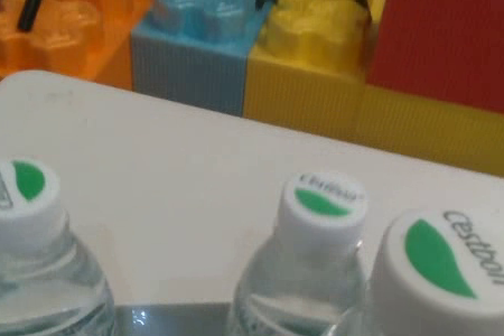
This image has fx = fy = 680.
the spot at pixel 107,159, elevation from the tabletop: 0.0 cm.
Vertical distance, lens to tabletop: 34.9 cm.
